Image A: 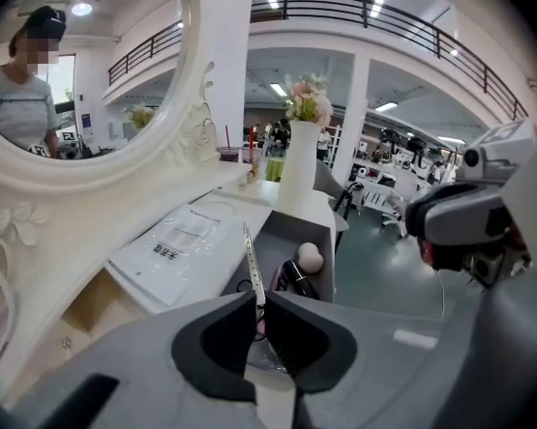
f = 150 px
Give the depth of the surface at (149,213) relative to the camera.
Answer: About 20 cm
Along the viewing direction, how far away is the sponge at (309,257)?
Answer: About 23 cm
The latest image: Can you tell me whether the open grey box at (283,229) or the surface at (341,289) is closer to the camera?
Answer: The open grey box at (283,229)
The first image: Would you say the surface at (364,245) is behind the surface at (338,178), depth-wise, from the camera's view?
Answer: No
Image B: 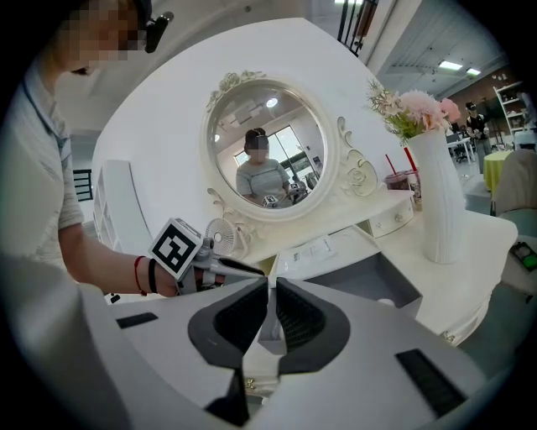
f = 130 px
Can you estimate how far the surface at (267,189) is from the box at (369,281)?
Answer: About 44 cm
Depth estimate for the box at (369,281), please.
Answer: About 20 cm
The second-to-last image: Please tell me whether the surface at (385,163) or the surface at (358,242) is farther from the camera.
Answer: The surface at (385,163)
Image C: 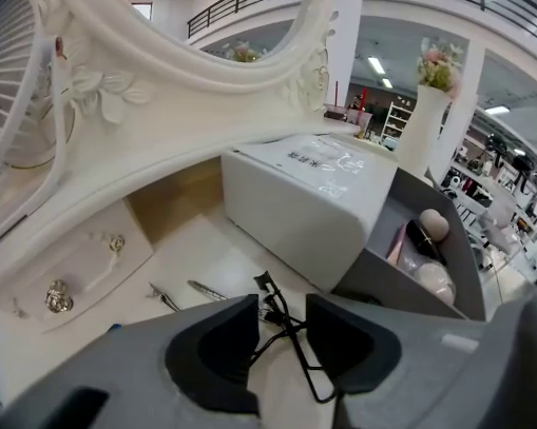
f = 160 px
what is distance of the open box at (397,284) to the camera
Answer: About 8 cm
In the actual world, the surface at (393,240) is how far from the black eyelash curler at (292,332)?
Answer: About 17 cm
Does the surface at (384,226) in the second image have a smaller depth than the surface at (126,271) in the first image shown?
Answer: No
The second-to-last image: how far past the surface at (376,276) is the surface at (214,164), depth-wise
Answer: About 31 cm
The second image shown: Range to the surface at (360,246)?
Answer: About 23 cm
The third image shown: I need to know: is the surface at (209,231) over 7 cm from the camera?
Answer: Yes
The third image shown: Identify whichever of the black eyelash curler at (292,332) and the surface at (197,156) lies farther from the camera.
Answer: The surface at (197,156)
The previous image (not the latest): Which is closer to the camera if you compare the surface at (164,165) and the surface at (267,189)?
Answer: The surface at (267,189)
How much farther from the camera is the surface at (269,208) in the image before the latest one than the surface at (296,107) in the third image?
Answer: 15 cm
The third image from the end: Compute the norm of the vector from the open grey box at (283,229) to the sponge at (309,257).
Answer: About 9 cm
